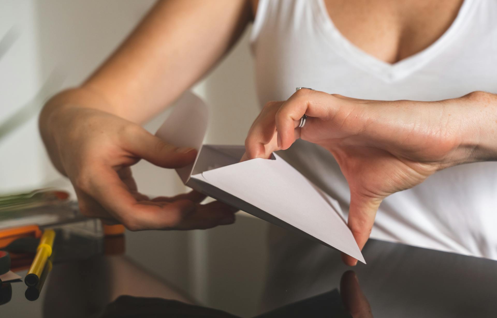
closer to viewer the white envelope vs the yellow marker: The white envelope
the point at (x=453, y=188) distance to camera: 66.9 cm
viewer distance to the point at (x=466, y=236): 68.0 cm
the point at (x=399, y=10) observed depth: 67.1 cm
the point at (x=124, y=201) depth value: 50.3 cm
